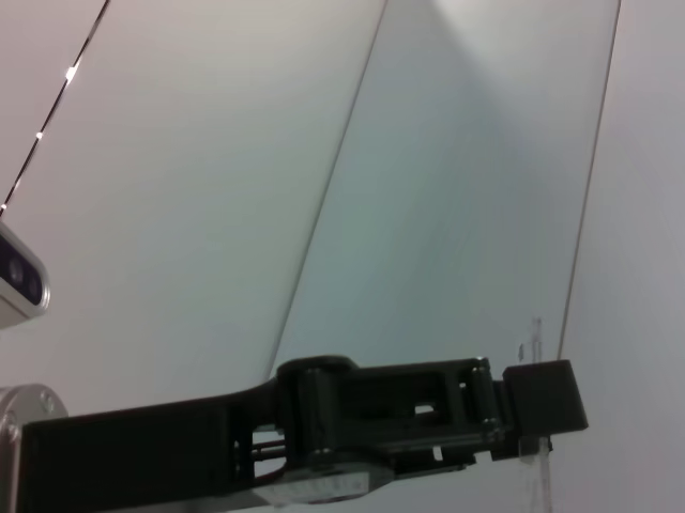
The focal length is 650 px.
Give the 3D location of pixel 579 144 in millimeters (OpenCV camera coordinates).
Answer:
(234, -115, 664)

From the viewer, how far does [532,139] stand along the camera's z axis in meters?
0.71

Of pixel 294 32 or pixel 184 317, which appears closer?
pixel 184 317

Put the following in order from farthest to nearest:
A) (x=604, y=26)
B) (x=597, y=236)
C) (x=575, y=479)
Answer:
1. (x=604, y=26)
2. (x=597, y=236)
3. (x=575, y=479)

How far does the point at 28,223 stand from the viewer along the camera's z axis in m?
0.72

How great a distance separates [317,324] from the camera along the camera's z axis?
2.758 ft

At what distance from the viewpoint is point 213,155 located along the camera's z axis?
0.88 metres

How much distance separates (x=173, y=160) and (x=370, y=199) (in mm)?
264

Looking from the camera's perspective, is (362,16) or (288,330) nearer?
(288,330)

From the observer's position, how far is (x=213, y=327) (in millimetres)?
828

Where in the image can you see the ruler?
[535, 469]

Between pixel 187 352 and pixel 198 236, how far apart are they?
151 millimetres

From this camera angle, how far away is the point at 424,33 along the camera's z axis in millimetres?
971

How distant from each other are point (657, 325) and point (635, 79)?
0.27m

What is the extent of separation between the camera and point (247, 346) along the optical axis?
0.86 metres

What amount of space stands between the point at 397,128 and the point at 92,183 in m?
0.41

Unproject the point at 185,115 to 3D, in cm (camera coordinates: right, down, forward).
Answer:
(-21.6, -18.7, 86.0)

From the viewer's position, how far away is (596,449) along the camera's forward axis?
0.51m
